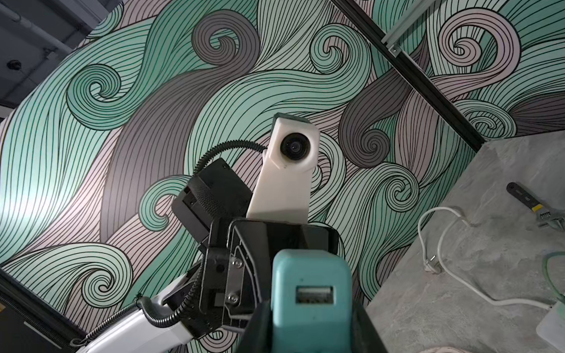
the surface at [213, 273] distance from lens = 19.2 centimetres
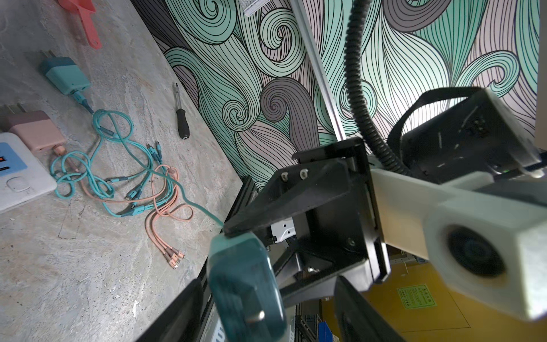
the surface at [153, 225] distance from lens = 38.1 centimetres
